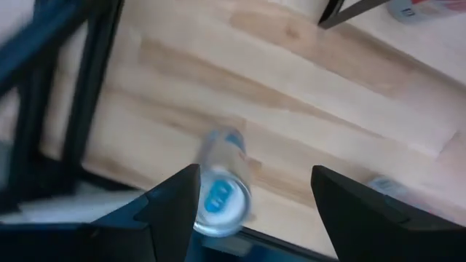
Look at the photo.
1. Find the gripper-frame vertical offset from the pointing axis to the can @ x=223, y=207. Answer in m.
0.058 metres down
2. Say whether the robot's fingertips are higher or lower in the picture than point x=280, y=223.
higher
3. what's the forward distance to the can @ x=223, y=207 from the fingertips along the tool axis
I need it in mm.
50 millimetres
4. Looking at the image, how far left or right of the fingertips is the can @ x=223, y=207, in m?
0.019 metres left
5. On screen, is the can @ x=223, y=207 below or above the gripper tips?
below
